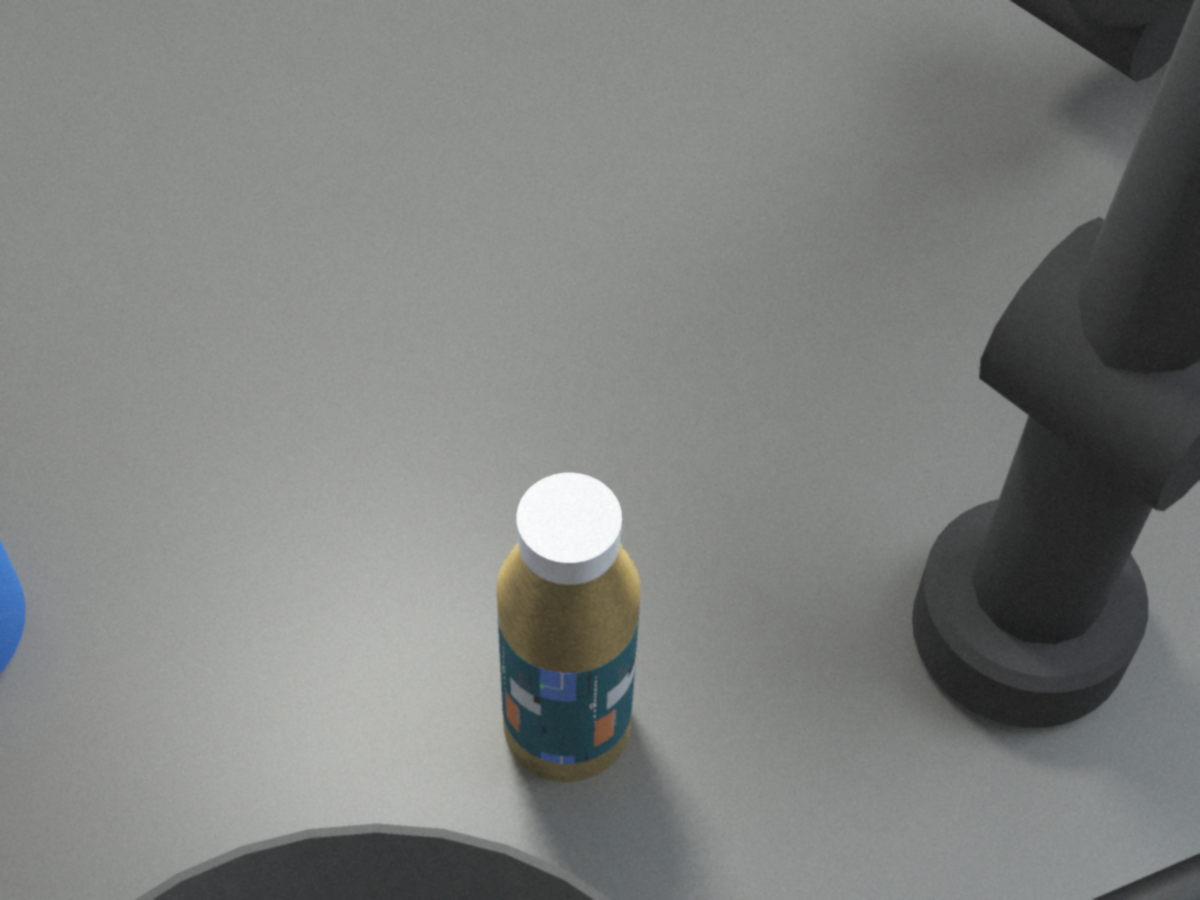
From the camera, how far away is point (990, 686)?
65.8 cm

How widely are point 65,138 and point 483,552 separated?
0.888 ft

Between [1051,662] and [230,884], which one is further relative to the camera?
[1051,662]

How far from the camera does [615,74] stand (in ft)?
2.78

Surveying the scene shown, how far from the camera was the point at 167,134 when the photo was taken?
823mm

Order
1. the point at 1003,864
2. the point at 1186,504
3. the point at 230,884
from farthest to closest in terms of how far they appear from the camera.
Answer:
the point at 1186,504 → the point at 1003,864 → the point at 230,884

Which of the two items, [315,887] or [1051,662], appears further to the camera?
[1051,662]

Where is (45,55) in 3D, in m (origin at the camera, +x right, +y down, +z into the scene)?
(-0.241, -0.171, 0.847)

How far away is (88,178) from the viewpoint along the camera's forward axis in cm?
80.9

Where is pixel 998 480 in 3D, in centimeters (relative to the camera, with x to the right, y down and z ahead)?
(15.0, 1.2, 73.5)

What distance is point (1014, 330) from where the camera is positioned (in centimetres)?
54.9

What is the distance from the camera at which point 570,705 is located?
0.61 m

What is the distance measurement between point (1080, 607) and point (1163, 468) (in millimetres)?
115

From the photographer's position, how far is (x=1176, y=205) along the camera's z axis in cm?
48.6

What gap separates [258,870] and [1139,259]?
320 millimetres

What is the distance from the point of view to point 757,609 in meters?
0.70

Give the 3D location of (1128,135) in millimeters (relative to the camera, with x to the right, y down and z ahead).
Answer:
(226, -134, 833)

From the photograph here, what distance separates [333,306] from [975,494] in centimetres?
26.1

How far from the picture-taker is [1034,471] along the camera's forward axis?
1.941ft

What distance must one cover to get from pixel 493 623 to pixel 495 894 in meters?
0.12

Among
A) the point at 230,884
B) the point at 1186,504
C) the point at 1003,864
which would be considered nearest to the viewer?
the point at 230,884

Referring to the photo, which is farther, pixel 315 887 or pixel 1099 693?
pixel 1099 693

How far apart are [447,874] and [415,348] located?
0.23m
